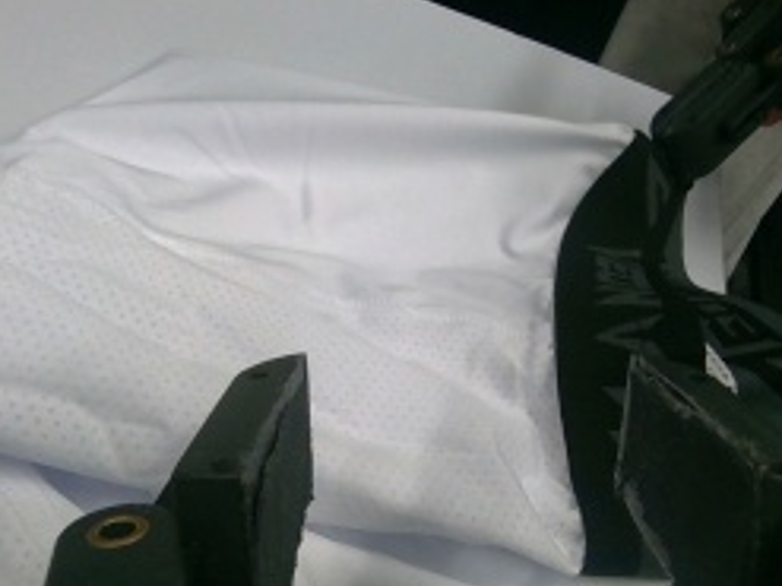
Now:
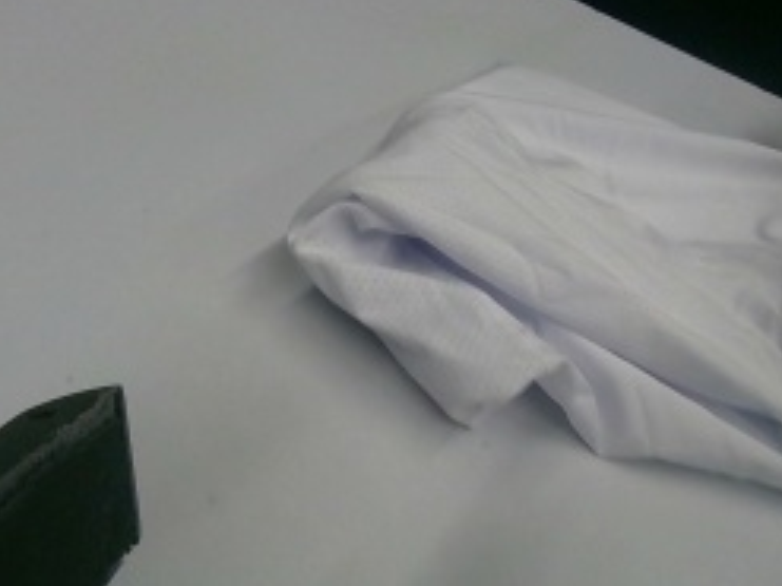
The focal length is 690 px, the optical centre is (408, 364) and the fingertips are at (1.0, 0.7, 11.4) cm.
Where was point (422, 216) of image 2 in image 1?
out of view
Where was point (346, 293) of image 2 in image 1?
out of view
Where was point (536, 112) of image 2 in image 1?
[196, 115]
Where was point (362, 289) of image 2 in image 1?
out of view
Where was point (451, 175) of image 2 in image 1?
out of view
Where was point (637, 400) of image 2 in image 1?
out of view
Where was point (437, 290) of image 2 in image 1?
out of view
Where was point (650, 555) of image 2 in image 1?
out of view
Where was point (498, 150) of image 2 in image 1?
[76, 216]
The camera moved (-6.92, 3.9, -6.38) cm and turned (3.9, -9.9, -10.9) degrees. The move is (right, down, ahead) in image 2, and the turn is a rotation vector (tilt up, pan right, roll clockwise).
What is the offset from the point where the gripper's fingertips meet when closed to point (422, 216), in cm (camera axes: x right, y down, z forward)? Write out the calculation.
Match in image 1: out of view, so can't triangulate
Depth by eye ≈ 19.1 cm
Right of the camera = (x - centre x) × depth / focal length = (422 - 408) × 19.1 / 690 = 0.4 cm
Down from the camera = (y - centre y) × depth / focal length = (216 - 364) × 19.1 / 690 = -4.1 cm
Offset = (right, down, depth) - fingertips = (0.4, -4.1, 19.1) - (1.0, 0.7, 11.4) = (-0.6, -4.8, 7.7) cm
Between the fingers? no
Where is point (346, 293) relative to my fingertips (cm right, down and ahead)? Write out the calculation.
Match in image 1: out of view, so can't triangulate
Depth by eye ≈ 18.4 cm
Right of the camera = (x - centre x) × depth / focal length = (346 - 408) × 18.4 / 690 = -1.7 cm
Down from the camera = (y - centre y) × depth / focal length = (293 - 364) × 18.4 / 690 = -1.9 cm
Offset = (right, down, depth) - fingertips = (-1.7, -1.9, 18.4) - (1.0, 0.7, 11.4) = (-2.7, -2.6, 7.0) cm
Between the fingers? no
